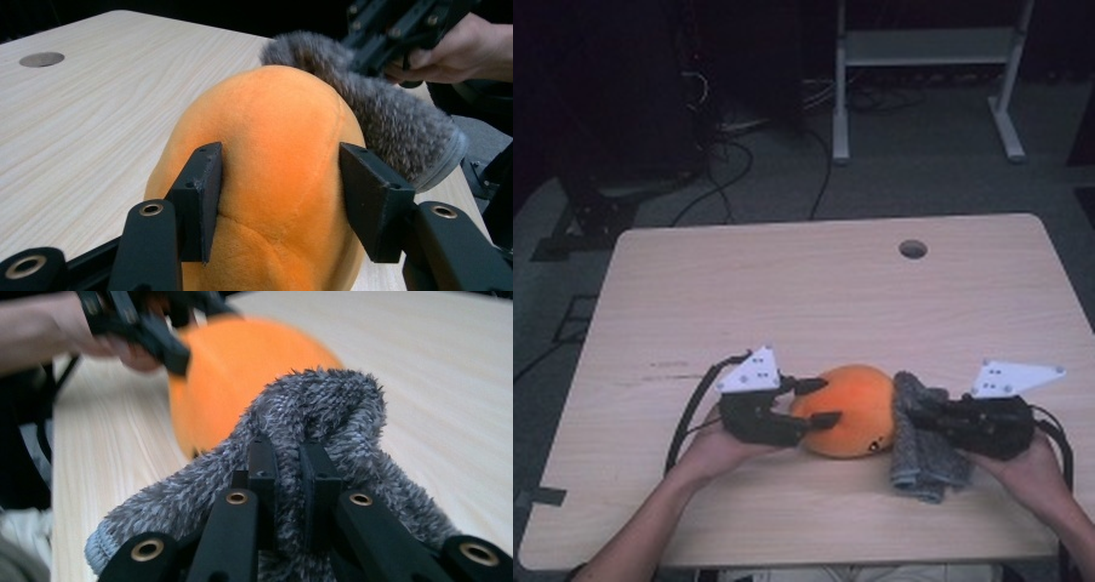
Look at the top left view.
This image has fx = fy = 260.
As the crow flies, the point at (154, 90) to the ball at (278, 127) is 26.4 cm.
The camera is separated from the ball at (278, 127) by 9.4 cm.
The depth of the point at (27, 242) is 16.5 cm.
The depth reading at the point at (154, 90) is 31.5 cm.
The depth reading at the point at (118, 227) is 17.8 cm.
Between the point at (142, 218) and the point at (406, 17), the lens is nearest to the point at (142, 218).
